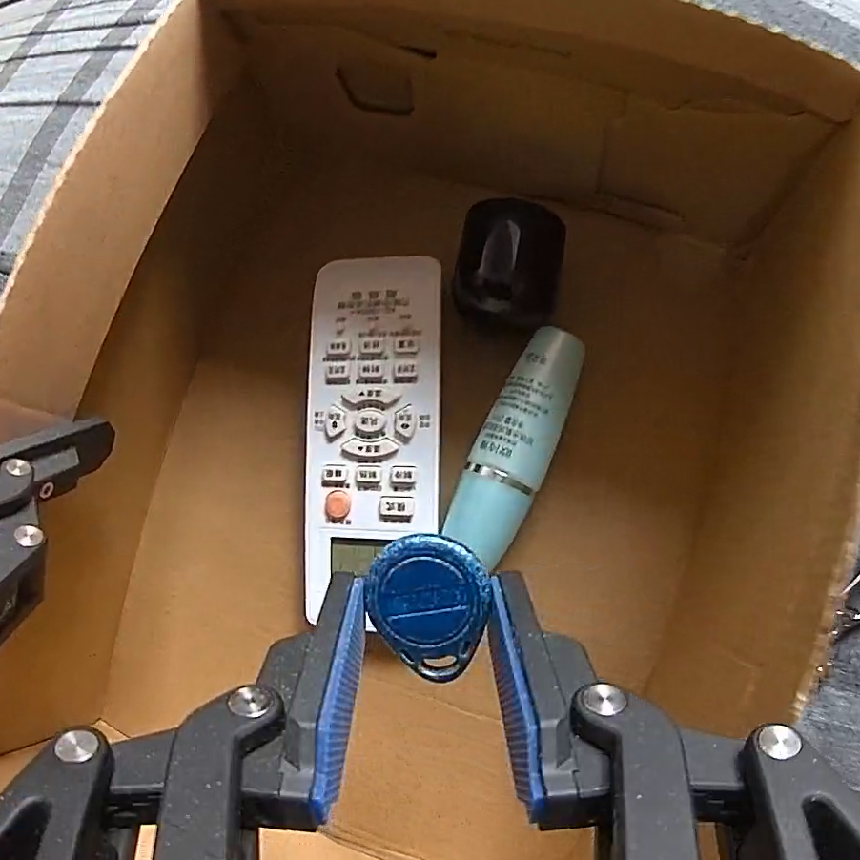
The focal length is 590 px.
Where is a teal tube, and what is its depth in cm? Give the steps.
Location: (509, 459)
Edge pixels: (481, 429), (549, 462)
Size in the image = sqrt((549 - 481)**2 + (462 - 429)**2) = 76 px
Real size ~ 2.5 cm
Depth = focal length * real size / size in the image = 590 * 2.5 / 76 = 19.4 cm
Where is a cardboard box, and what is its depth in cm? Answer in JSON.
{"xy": [323, 110], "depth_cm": 20.6}
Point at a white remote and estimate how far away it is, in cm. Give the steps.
Location: (377, 312)
Edge pixels: (306, 439), (438, 440)
Size in the image = sqrt((438 - 306)**2 + (440 - 439)**2) = 132 px
Real size ~ 4.6 cm
Depth = focal length * real size / size in the image = 590 * 4.6 / 132 = 20.6 cm
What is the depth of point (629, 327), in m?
0.21
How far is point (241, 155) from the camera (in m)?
0.21
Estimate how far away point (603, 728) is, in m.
0.07
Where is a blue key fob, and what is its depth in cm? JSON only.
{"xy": [424, 587], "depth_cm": 11.6}
